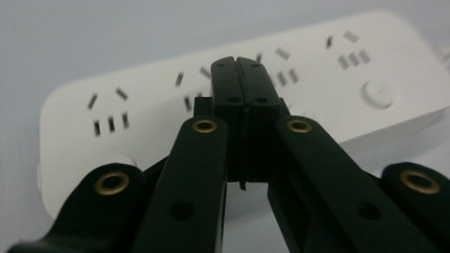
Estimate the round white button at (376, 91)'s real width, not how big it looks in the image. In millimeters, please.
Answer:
15mm
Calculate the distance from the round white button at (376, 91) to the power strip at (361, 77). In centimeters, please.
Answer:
1.0cm
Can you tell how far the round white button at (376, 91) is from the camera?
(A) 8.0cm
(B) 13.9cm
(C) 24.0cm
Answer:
B
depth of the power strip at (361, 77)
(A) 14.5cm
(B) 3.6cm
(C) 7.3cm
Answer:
A
